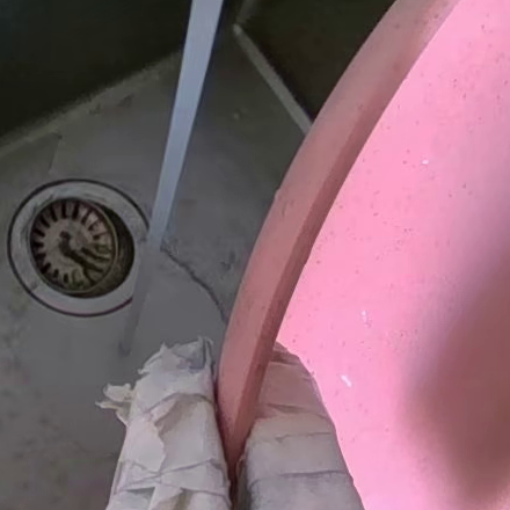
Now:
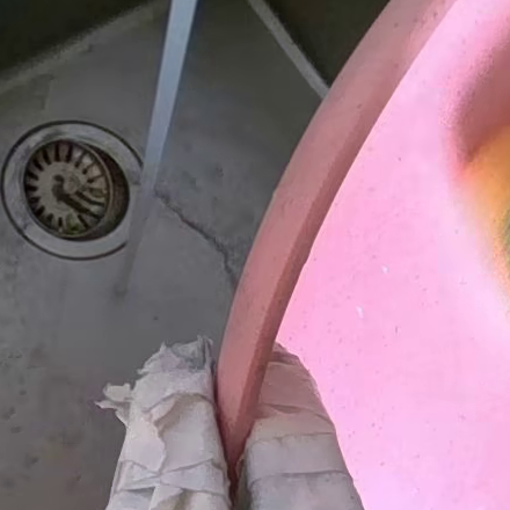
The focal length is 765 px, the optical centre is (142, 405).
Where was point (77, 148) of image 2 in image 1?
[83, 206]
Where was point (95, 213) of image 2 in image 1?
[101, 269]
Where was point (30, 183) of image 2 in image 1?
[37, 240]
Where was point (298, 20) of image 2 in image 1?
[301, 81]
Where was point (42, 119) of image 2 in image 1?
[49, 178]
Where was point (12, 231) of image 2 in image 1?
[18, 287]
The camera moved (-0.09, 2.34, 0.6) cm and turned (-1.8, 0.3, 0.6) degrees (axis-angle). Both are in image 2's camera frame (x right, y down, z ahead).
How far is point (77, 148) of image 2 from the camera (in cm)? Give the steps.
Match in image 1: (83, 206)
Lens distortion: small
Corrected for the turn = (83, 206) rotated by (1.8, -0.3, -0.6) degrees = (76, 181)
Parallax in y = 181 - 148 = 33 px
Pixels from centre = 181 - 405 = -224 px
Depth = (focal length × move down - pixels from centre × move ahead) / parallax = (765 × 2.34 - (-224) × 0.6) / 33 = (1790.1 - (-134.4)) / 33 = 1924.5 / 33 = 58.3 cm
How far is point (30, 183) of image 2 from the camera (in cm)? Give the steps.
Match in image 1: (37, 240)
Lens distortion: small
Corrected for the turn = (37, 240) rotated by (1.8, -0.3, -0.6) degrees = (30, 216)
Parallax in y = 216 - 183 = 33 px
Pixels from centre = 216 - 405 = -189 px
Depth = (focal length × move down - pixels from centre × move ahead) / parallax = (765 × 2.34 - (-189) × 0.6) / 33 = (1790.1 - (-113.4)) / 33 = 1903.5 / 33 = 57.7 cm
